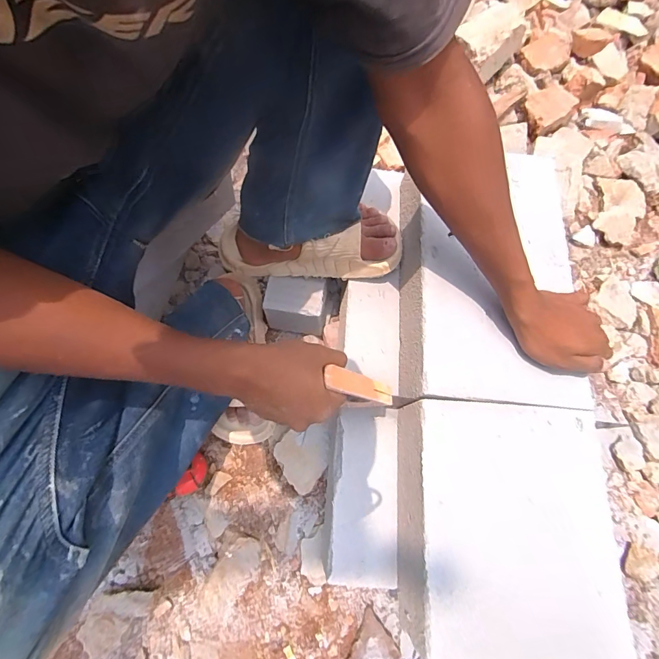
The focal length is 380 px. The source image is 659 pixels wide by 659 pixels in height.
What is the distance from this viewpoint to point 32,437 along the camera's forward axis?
0.29 m

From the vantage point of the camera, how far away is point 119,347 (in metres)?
0.27

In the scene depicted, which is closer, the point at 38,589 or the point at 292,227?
the point at 38,589

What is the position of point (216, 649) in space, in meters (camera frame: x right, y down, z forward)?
(-0.143, 0.404, 0.501)

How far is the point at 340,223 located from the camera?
1.657ft

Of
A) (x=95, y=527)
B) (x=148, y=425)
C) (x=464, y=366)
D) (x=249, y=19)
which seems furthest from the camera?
(x=464, y=366)

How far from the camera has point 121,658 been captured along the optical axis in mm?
499

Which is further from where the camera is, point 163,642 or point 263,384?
point 163,642

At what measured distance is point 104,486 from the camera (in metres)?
0.34

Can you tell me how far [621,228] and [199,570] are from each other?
92.8 centimetres

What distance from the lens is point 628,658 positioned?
35.7cm

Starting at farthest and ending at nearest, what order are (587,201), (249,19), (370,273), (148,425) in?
(587,201) → (370,273) → (148,425) → (249,19)

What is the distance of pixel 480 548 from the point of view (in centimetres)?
38.2

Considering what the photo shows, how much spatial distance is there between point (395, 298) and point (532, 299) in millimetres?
197

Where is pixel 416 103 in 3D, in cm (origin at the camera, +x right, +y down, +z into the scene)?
(7.1, -18.6, 30.6)

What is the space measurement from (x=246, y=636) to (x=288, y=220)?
53.8 centimetres

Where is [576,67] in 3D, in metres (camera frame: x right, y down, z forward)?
(0.567, -0.604, 0.860)

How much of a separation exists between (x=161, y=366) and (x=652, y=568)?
70.9 centimetres

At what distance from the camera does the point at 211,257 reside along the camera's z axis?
747 mm

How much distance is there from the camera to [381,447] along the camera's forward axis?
1.631 feet

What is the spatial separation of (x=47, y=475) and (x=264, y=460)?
0.33m

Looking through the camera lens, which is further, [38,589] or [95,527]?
[95,527]

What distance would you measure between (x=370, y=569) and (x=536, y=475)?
0.21m
